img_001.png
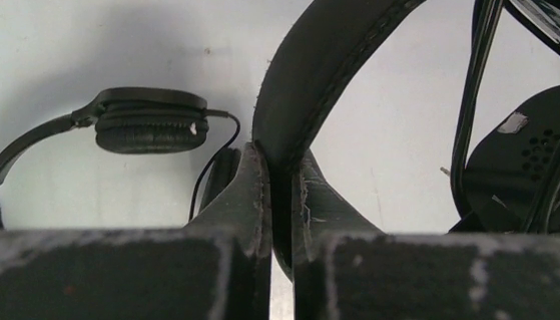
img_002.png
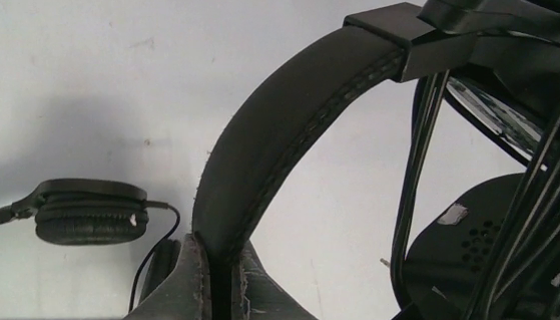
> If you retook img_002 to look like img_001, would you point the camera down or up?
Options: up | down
down
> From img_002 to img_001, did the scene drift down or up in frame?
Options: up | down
up
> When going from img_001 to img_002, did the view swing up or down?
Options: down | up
up
